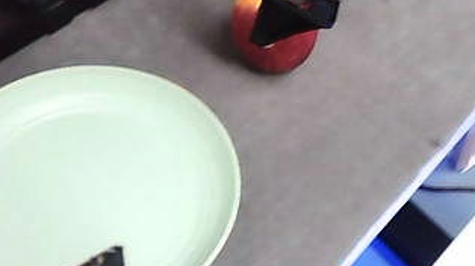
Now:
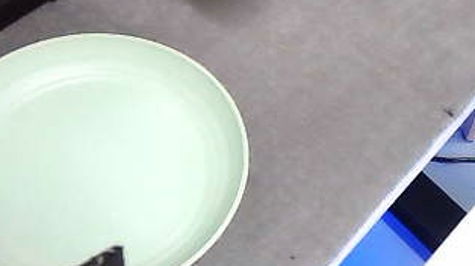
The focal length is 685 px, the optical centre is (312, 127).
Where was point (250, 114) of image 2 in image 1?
[241, 143]
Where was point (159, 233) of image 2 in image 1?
[152, 259]
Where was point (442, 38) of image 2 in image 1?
[427, 71]
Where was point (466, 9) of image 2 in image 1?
[450, 44]
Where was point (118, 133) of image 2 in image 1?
[113, 162]
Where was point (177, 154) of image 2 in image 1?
[171, 183]
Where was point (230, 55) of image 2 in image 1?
[223, 86]
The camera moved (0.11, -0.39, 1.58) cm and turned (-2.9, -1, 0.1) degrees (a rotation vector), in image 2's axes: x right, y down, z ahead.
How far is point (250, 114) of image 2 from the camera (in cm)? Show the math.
In image 1: (241, 143)
Lens distortion: small
Corrected for the turn = (241, 143) rotated by (2.9, 1, -0.1) degrees = (253, 108)
Parallax in y = 108 - 114 = -6 px, too small to triangulate
Depth: about 50.8 cm
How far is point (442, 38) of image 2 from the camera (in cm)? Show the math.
In image 1: (427, 71)
Lens distortion: small
Corrected for the turn = (427, 71) rotated by (2.9, 1, -0.1) degrees = (440, 35)
Parallax in y = 35 - 38 = -3 px, too small to triangulate
Depth: about 57.6 cm
